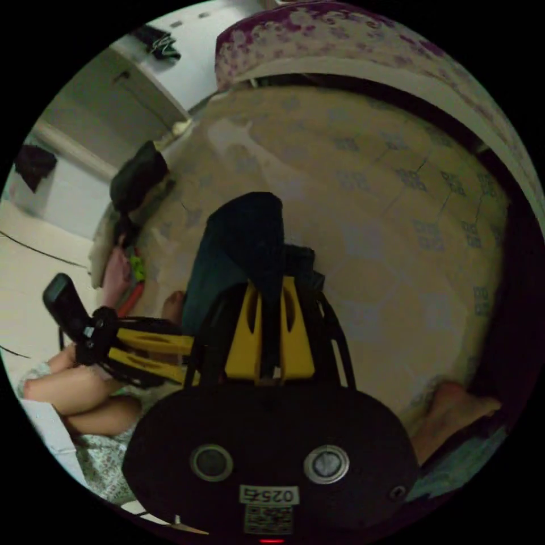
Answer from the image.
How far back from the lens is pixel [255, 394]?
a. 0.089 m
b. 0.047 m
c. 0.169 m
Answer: b. 0.047 m
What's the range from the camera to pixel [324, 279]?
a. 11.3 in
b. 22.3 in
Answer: a. 11.3 in
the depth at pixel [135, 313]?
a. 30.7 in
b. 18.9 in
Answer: b. 18.9 in
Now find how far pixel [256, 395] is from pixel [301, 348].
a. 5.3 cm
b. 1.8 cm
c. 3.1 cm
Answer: c. 3.1 cm
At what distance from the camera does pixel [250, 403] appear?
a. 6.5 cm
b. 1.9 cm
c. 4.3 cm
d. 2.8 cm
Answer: c. 4.3 cm
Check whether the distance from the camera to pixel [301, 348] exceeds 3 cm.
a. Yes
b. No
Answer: a. Yes
